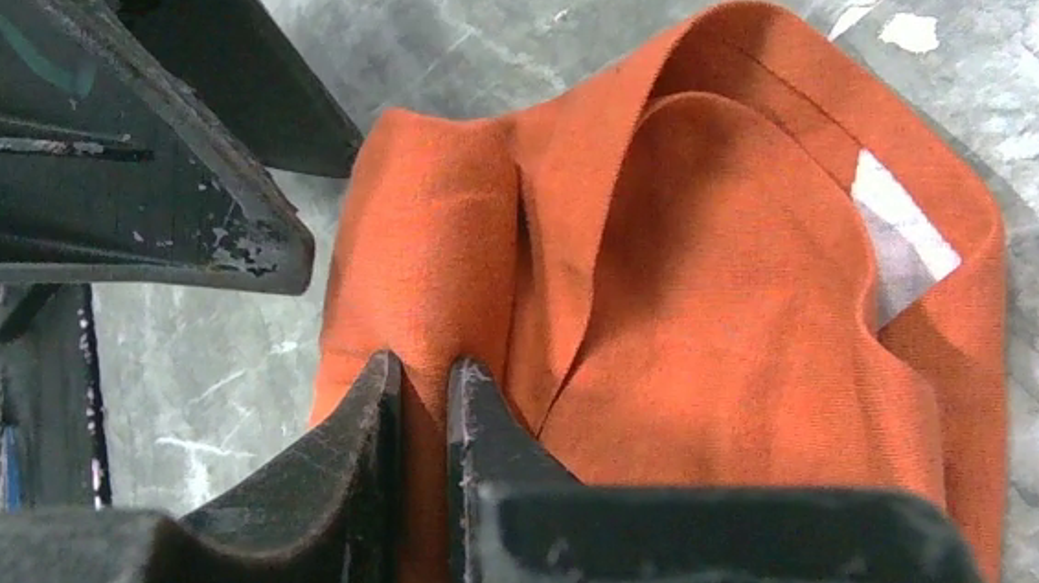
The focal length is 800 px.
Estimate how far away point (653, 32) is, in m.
0.16
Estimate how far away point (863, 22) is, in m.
0.13
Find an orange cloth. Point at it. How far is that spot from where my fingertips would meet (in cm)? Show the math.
Where the fingertips would meet: at (439, 376), depth ≈ 14.9 cm
Orange cloth: at (609, 241), depth ≈ 14.5 cm
Forward = object depth − fingertip depth = 14.5 − 14.9 = -0.4 cm
Right of the fingertips ≈ 3.1 cm
Down from the fingertips ≈ -2.5 cm
Distance = √(forward² + right² + down²) = √((-0.4)² + 3.1² + (-2.5)²) = 4.0 cm
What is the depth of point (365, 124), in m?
0.21
